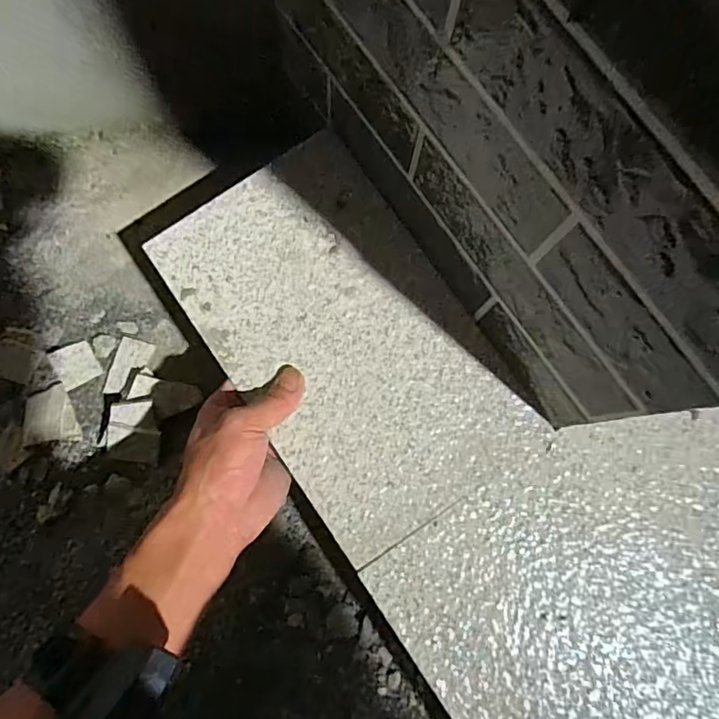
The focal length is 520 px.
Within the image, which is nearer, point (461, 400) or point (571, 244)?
point (571, 244)

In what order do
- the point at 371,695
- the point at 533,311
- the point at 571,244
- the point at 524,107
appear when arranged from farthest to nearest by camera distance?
the point at 371,695
the point at 533,311
the point at 571,244
the point at 524,107

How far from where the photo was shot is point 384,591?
37.1 centimetres

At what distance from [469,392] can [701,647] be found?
0.768ft

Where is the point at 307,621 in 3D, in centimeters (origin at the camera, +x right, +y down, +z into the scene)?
(-4.5, 22.1, 43.5)

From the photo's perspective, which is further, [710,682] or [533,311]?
[710,682]

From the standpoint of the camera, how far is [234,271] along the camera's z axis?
0.41 m

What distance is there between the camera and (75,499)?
1.484ft

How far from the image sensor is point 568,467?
391 mm

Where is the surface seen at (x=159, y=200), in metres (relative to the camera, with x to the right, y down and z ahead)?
(-0.202, -0.160, 0.524)

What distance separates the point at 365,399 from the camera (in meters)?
0.40

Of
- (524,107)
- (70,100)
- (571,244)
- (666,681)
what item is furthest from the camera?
(70,100)

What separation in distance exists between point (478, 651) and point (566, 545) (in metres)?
0.10

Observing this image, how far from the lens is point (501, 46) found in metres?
0.21

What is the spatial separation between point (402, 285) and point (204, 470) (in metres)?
0.20

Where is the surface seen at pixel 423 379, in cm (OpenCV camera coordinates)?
(4.8, 1.6, 39.8)

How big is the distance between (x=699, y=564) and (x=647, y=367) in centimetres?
22.0

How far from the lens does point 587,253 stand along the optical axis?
24.4cm

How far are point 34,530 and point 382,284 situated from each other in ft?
1.22

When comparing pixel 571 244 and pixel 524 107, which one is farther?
pixel 571 244

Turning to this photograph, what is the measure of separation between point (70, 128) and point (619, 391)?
1.797ft

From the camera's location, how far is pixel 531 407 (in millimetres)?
395

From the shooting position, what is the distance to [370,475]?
0.39 m
